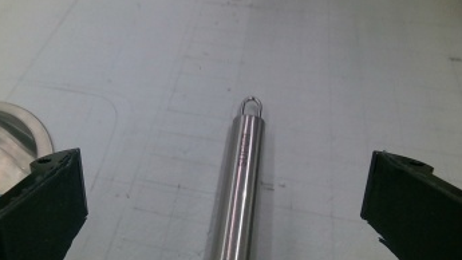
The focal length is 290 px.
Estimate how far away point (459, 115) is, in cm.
20.9
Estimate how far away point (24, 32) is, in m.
0.278
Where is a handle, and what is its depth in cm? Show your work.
Pixel: (239, 190)
Endpoints: (219, 199), (253, 203)
Span in pixels = sqrt((253 - 219)^2 + (203 - 199)^2) = 34 px
Actual span ≈ 2.0 cm
Distance = focal length * actual span / span in pixels = 290 * 2.0 / 34 = 17.1 cm
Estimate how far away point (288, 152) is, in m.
0.199
